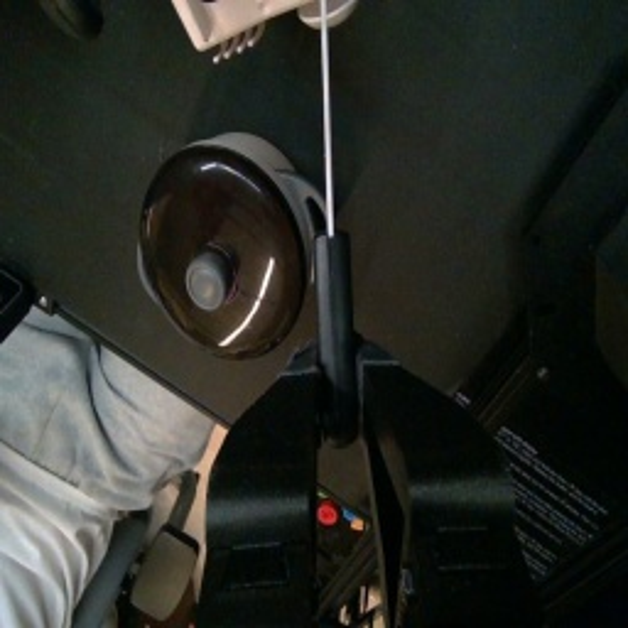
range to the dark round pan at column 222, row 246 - 0.240 meters
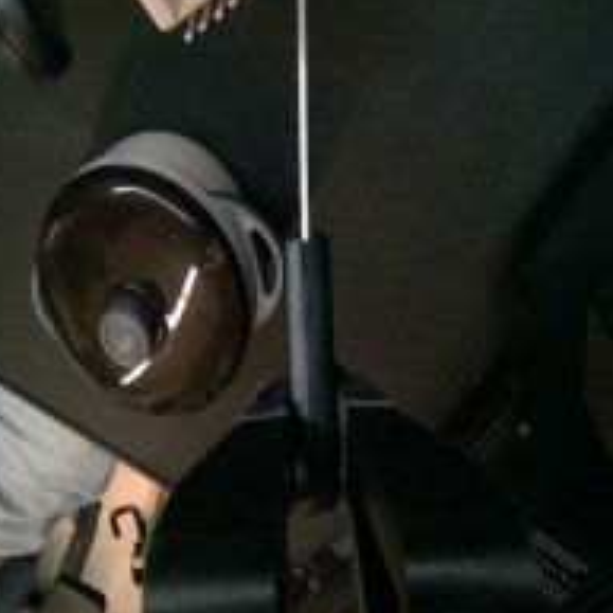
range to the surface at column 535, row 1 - 0.237 meters
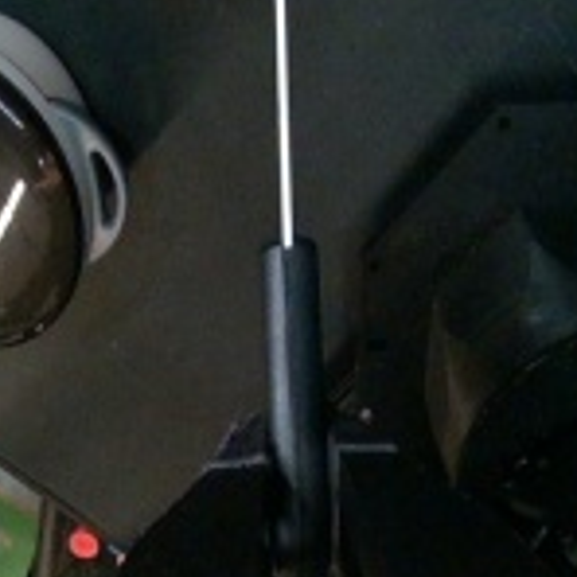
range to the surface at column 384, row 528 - 0.089 meters
